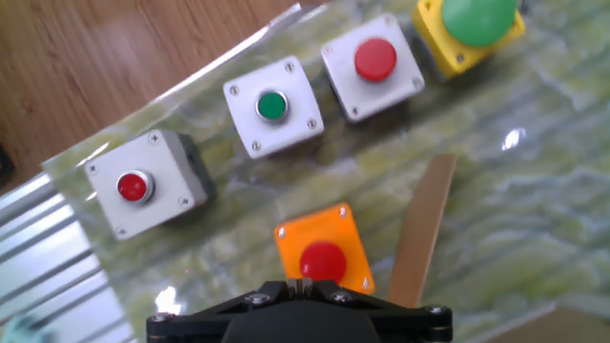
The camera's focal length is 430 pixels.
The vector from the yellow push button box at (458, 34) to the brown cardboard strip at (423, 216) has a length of 0.158 m.
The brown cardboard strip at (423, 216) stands 0.108 m high.
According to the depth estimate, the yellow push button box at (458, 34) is 0.358 m from the camera.
